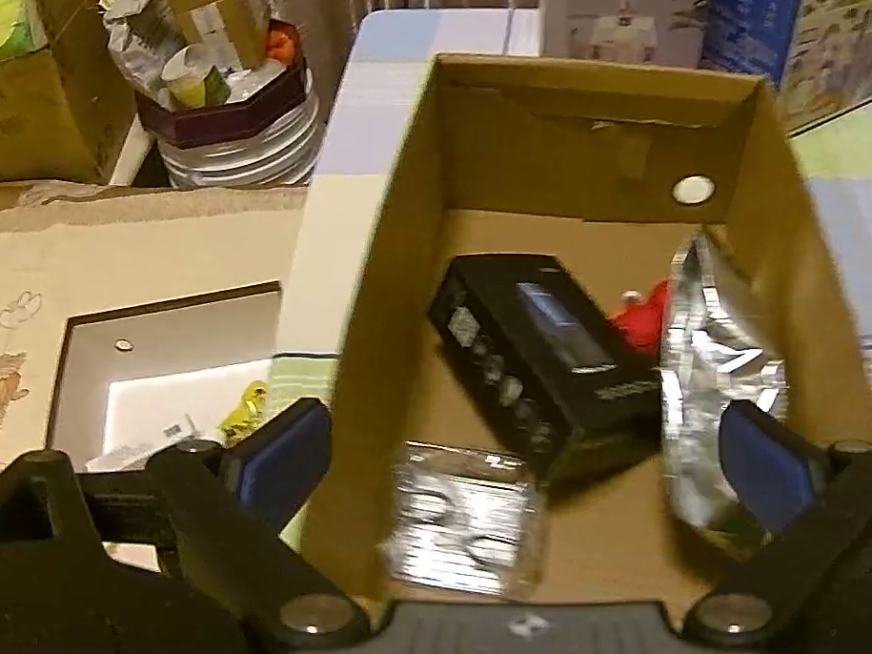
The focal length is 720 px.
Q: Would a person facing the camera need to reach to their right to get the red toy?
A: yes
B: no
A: B
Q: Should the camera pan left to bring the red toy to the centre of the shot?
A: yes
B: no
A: B
